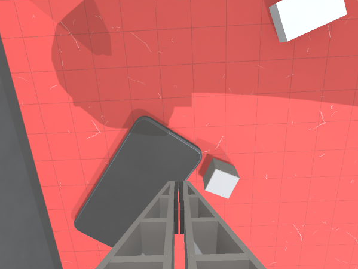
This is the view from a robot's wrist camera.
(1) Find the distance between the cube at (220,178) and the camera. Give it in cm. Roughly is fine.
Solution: 20 cm
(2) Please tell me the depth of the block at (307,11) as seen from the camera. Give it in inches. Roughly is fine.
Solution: 7 in
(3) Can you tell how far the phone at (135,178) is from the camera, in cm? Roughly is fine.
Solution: 22 cm
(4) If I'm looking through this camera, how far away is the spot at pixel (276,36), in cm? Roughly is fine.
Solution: 19 cm
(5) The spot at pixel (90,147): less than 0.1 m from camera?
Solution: no
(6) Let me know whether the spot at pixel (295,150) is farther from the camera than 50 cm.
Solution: no
